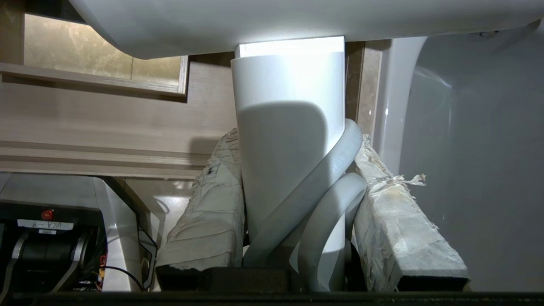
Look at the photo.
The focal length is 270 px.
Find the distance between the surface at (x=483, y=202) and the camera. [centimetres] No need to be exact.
101 cm

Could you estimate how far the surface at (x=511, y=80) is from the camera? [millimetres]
892 mm

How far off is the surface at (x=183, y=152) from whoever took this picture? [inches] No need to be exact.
32 in

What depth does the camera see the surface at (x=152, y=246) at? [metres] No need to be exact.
0.87 m

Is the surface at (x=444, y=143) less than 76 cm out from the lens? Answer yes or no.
No

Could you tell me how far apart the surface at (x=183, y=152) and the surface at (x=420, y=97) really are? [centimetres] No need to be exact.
90 cm

